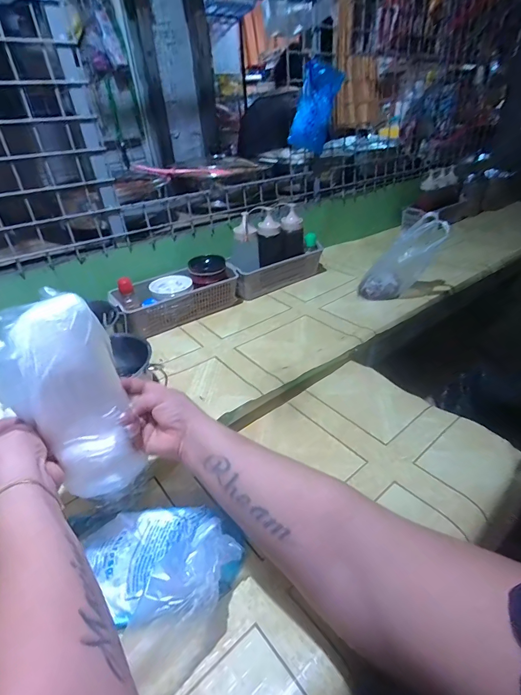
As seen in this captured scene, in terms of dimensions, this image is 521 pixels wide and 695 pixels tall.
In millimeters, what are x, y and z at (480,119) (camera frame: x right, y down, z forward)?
(809, -840, 1318)

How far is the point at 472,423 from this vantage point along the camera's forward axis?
1.875 ft

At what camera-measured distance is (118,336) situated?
615mm

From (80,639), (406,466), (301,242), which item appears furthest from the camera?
(301,242)

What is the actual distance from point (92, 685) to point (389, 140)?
153.5 centimetres

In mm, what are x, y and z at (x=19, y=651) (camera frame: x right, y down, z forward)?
(-156, 197, 232)

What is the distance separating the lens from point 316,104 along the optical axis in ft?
2.973

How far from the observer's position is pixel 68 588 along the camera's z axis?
276mm

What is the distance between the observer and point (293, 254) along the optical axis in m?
0.966

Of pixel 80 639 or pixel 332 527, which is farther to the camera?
pixel 332 527

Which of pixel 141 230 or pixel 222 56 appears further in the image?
pixel 222 56

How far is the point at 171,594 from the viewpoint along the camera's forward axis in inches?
13.35

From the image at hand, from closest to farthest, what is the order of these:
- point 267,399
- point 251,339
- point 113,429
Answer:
point 113,429
point 267,399
point 251,339

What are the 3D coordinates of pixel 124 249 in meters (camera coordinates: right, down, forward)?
(-0.303, -0.219, 0.800)

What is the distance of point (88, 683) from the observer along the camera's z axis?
0.232 metres

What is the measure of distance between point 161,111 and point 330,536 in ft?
5.777

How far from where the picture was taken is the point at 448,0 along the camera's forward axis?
103.0 centimetres

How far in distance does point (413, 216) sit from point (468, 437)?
37.01 inches

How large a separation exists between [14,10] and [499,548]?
1.126m

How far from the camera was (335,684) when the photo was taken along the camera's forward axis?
331mm

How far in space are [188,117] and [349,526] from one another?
181.1 centimetres

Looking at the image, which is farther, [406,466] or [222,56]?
[222,56]

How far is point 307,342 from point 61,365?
483mm
